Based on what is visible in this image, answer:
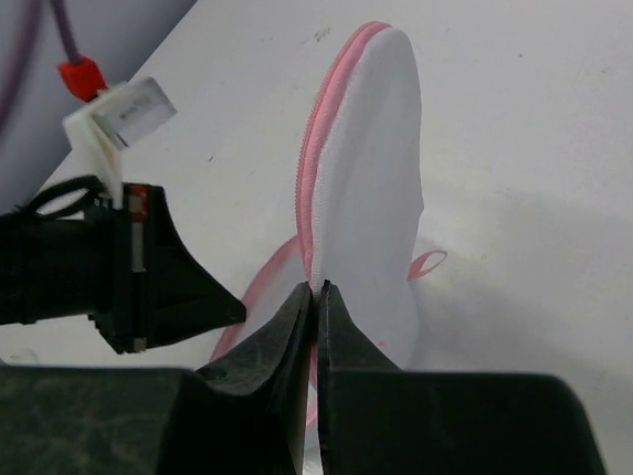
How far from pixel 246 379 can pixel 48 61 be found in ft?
2.161

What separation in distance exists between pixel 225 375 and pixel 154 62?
2.196 ft

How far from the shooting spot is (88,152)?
0.241m

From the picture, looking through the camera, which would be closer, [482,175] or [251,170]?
[482,175]

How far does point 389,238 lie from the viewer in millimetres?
200

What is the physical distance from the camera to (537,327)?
1.099 feet

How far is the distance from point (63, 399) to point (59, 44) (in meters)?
0.688

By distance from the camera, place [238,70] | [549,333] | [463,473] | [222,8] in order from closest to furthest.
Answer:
[463,473] < [549,333] < [238,70] < [222,8]

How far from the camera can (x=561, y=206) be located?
1.217 ft

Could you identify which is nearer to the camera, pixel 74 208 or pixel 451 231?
pixel 74 208

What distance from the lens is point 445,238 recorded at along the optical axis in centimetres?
39.0

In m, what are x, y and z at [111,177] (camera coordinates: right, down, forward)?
(-0.110, -0.032, 0.236)

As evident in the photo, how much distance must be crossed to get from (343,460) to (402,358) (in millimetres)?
332

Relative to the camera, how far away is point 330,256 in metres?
0.148

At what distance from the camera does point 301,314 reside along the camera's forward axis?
11.4 centimetres

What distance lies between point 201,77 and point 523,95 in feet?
1.327

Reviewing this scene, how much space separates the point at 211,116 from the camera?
55.3 centimetres

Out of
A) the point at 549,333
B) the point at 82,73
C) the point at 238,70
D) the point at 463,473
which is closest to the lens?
the point at 463,473

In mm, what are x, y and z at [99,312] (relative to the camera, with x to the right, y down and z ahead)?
(-126, 43, 255)

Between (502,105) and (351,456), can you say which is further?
(502,105)

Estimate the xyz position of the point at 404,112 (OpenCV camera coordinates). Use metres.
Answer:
(0.037, -0.053, 0.182)

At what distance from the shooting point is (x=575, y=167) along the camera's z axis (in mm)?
383

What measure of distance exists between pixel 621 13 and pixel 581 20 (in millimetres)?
37
